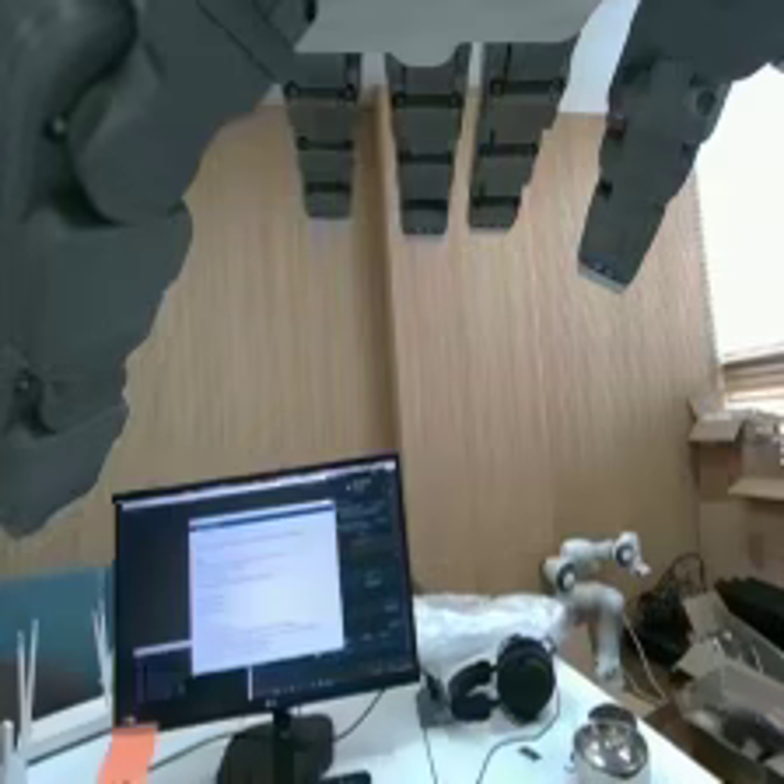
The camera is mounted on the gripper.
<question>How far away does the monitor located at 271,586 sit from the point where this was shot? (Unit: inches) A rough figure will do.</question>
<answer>35 in.</answer>
